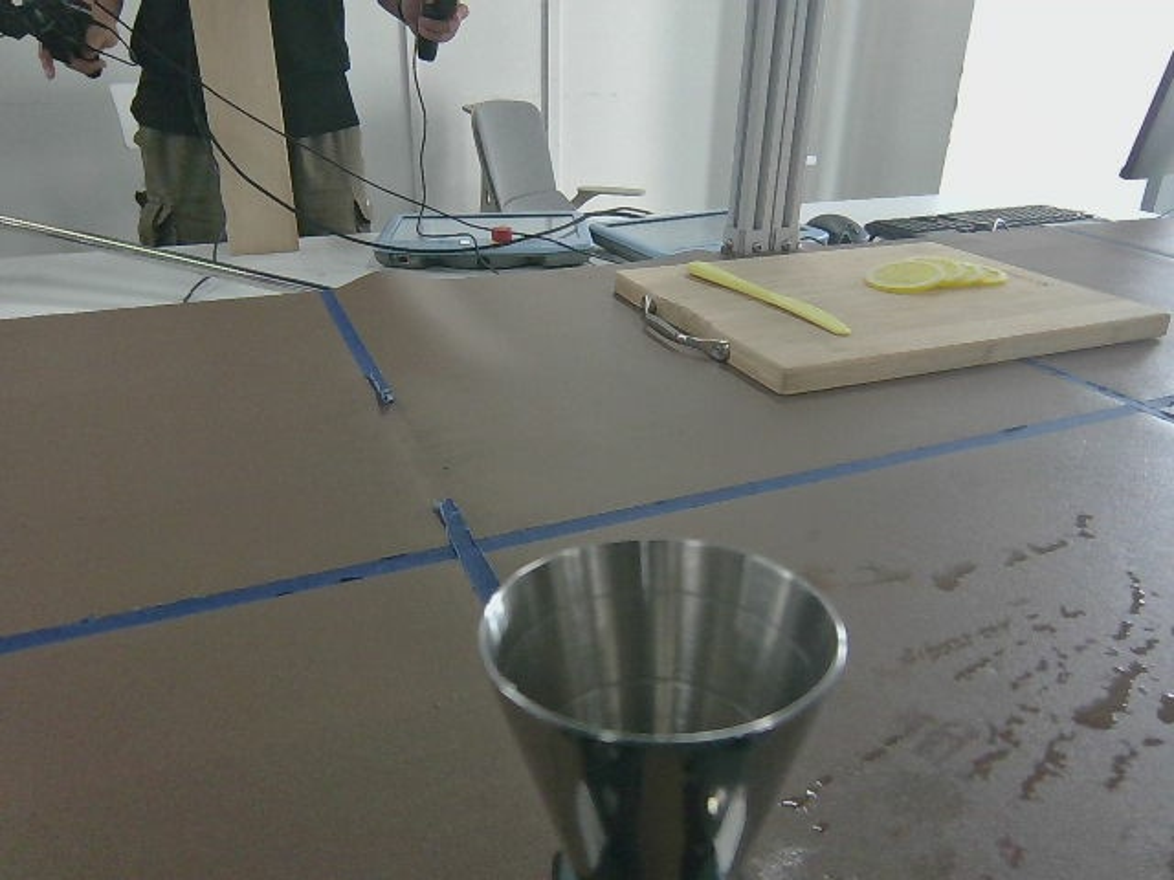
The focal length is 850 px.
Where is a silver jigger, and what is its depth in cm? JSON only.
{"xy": [663, 670], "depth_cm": 19.7}
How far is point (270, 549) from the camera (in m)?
0.34
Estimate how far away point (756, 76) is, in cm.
71.3
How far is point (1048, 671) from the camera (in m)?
0.28
